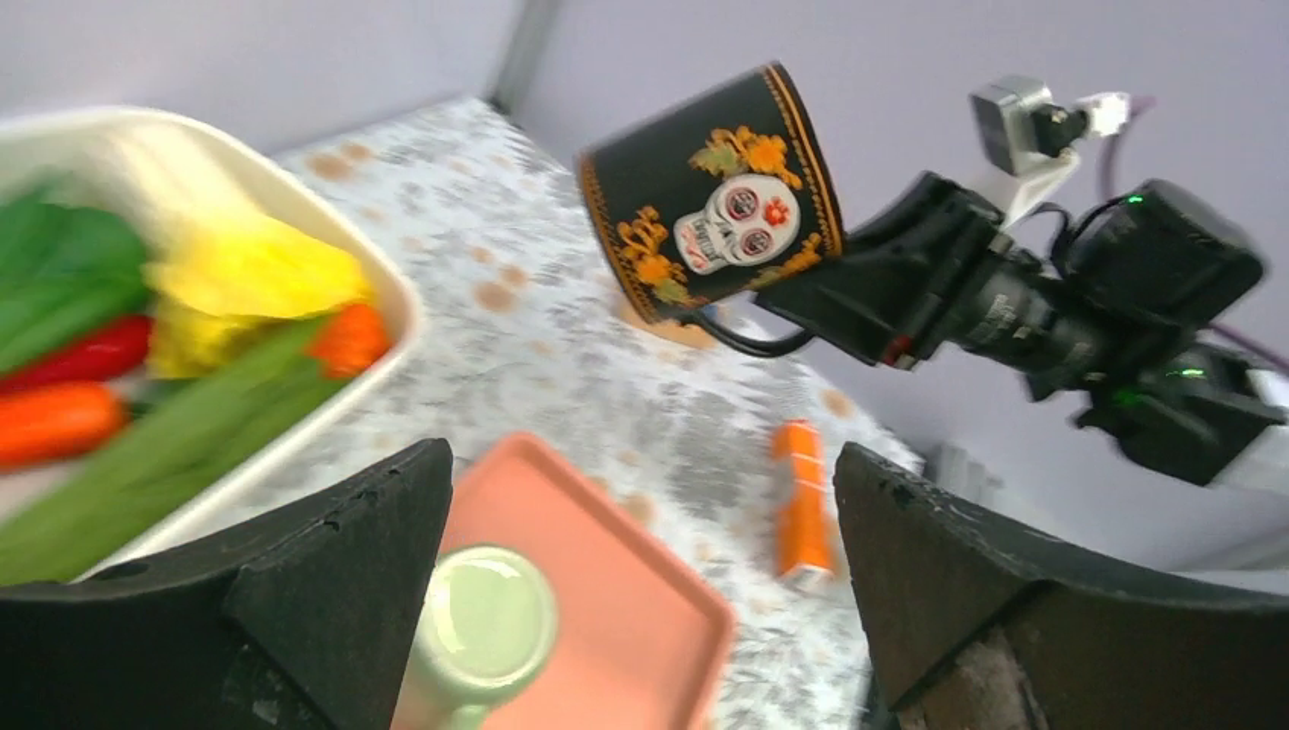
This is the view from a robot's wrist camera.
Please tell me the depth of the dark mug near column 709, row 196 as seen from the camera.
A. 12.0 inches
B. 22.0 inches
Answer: A
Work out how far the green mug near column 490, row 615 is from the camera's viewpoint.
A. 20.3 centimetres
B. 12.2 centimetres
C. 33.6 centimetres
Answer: C
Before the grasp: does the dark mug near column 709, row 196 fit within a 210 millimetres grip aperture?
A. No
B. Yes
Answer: B
